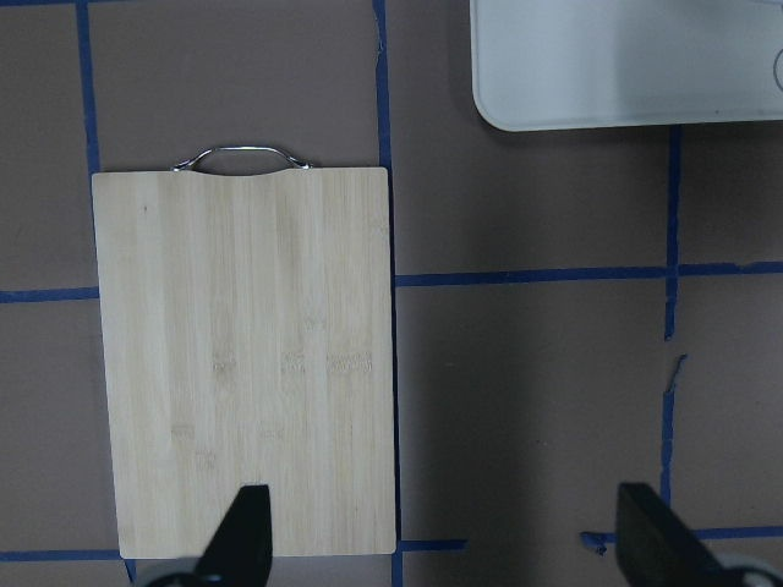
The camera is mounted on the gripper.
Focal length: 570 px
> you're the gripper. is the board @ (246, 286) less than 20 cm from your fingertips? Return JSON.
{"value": false}
